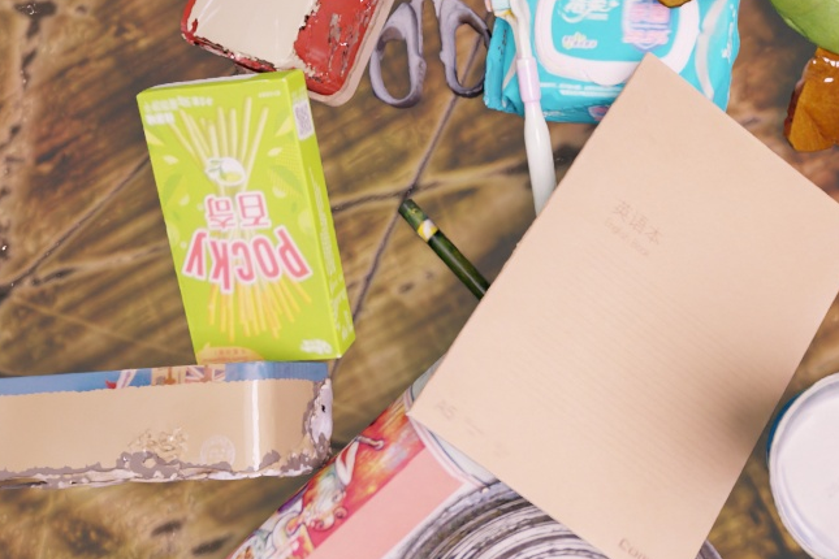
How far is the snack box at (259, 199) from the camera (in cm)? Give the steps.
Endpoints: (218, 78), (274, 361)
Physical size: about 15.4 cm
Size in pixels = sqrt((274 - 218)^2 + (361 - 78)^2) = 288 px
Focal length: about 1190 px
Distance from the camera = focal length * physical size / size in pixels = 1190 * 15.4 / 288 = 63.6 cm
